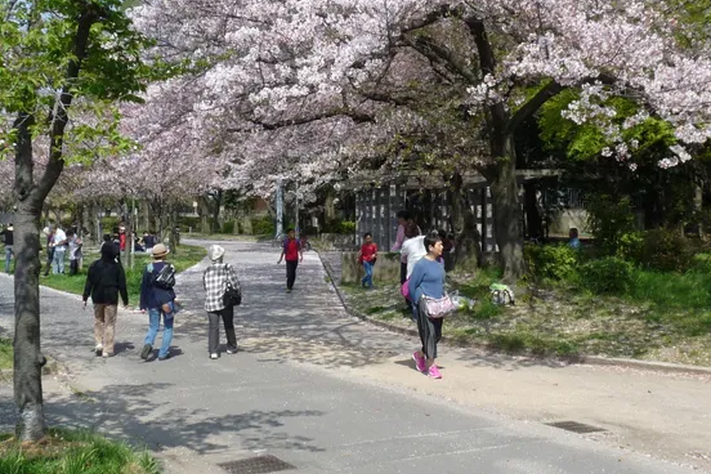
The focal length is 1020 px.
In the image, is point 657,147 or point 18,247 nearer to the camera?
point 18,247

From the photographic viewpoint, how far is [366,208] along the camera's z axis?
37.4m

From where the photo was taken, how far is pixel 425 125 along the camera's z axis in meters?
19.7

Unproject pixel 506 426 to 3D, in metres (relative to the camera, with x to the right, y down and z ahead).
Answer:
(1.33, 1.66, 9.13)

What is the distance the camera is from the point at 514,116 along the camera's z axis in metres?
17.4

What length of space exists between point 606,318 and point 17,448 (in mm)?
11175

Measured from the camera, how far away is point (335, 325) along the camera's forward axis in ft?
56.9

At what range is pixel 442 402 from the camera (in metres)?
10.4

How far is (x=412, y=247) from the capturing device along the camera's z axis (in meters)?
14.9

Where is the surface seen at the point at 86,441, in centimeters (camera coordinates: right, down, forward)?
(-178, 134, 684)

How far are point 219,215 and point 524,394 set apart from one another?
197 ft

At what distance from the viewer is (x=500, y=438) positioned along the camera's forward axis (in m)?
8.62

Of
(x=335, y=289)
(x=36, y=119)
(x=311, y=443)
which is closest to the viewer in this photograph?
(x=36, y=119)

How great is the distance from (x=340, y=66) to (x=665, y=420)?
20.1 ft

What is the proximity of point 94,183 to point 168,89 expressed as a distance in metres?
20.1

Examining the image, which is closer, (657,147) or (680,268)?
(680,268)

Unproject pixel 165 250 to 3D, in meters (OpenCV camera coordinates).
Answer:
(-2.58, 0.18, 13.88)

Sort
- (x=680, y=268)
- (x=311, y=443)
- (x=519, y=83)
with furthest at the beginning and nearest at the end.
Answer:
(x=680, y=268)
(x=519, y=83)
(x=311, y=443)

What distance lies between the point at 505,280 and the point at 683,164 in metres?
15.1

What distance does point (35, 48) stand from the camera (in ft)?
21.2

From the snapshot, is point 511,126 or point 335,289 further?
point 335,289

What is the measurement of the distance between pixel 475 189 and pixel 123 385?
18.9 meters

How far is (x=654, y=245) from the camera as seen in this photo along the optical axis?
67.3ft
